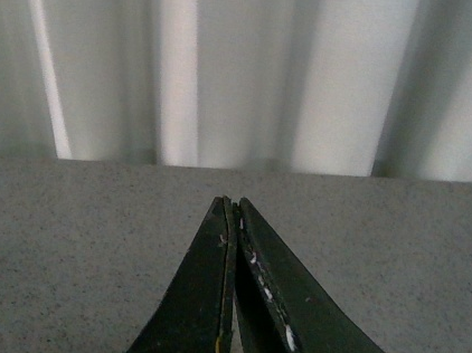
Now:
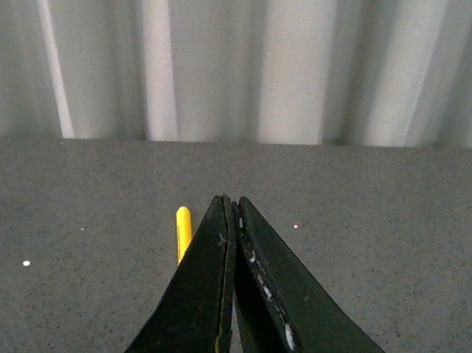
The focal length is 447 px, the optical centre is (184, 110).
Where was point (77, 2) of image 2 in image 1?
out of view
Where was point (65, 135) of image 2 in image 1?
[60, 156]
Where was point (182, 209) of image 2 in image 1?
hidden
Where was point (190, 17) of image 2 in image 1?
[224, 19]
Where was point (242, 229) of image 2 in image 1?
on the gripper
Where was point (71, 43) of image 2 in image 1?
[69, 46]
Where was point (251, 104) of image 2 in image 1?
[287, 124]
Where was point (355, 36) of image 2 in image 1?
[423, 47]
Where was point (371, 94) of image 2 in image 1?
[437, 118]
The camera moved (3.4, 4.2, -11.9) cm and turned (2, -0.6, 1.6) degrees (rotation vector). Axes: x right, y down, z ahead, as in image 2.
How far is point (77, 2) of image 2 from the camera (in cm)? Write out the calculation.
Match in image 1: out of view, so can't triangulate
Depth by eye ≈ 57.1 cm
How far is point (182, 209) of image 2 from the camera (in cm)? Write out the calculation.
Match in image 1: hidden, so can't triangulate
Depth by eye ≈ 50.9 cm
